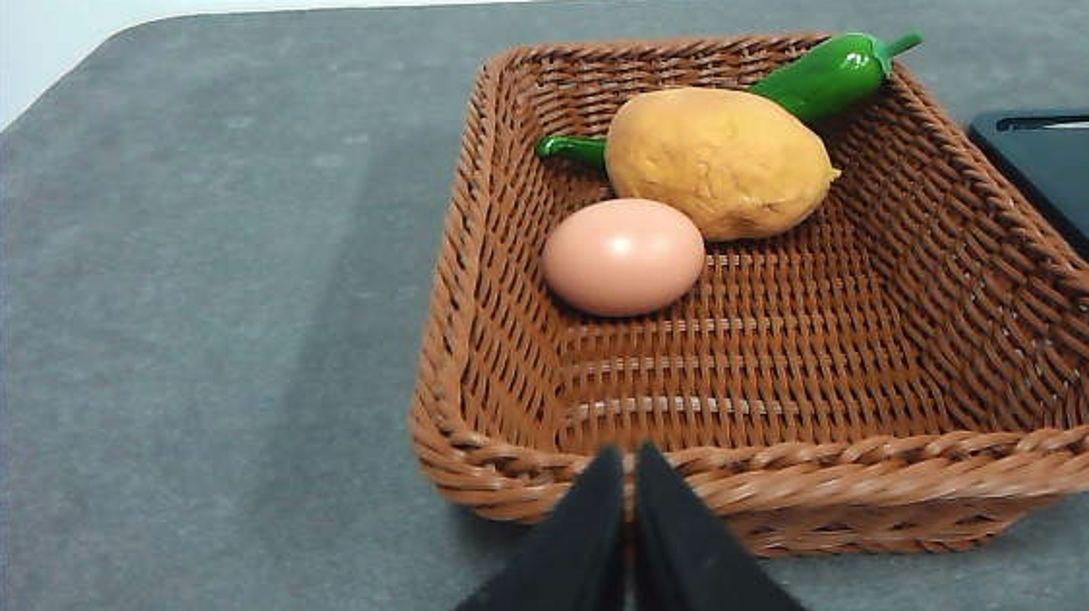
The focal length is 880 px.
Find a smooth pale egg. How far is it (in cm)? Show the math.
Position in the image: (621, 258)
Edge pixels: (542, 258), (705, 258)
Size in pixels = 705 - 542 = 163 px
Physical size ≈ 6.0 cm
Distance from the camera = focal length · physical size / size in pixels = 880 · 6.0 / 163 = 32.4 cm
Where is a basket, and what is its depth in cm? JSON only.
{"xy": [892, 376], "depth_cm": 30.4}
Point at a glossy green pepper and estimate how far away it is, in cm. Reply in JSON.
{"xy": [844, 66], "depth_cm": 38.9}
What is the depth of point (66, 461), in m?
0.29
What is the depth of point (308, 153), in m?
0.48
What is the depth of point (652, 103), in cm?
36.0
